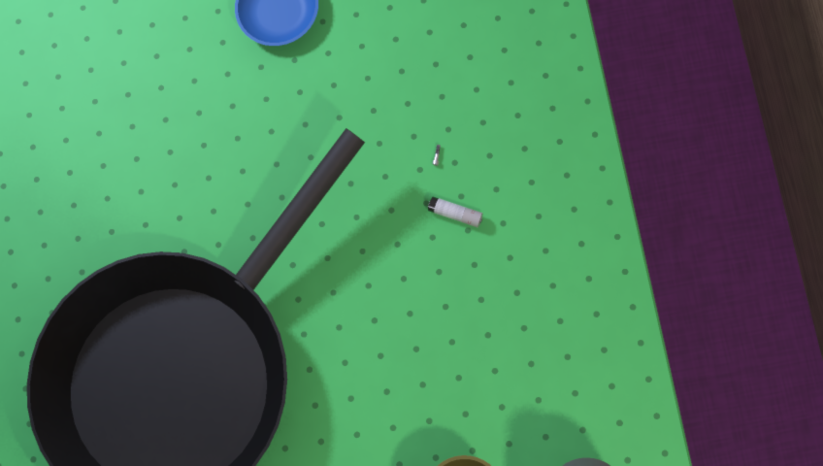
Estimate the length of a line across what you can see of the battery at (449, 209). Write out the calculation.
True size ~ 5.2 cm
Endpoints: (429, 203), (481, 220)
Size in pixels = sqrt((481 - 429)**2 + (220 - 203)**2) = 55 px
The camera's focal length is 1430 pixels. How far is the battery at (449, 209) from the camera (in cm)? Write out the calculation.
Distance from the camera = focal length * true size / size in pixels = 1430 * 5.2 / 55 = 135.2 cm
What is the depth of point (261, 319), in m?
1.302
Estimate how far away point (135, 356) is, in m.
1.334
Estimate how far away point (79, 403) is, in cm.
132.9
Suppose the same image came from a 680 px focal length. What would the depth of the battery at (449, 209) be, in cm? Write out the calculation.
Distance from the camera = focal length * true size / size in pixels = 680 * 5.2 / 55 = 64.3 cm
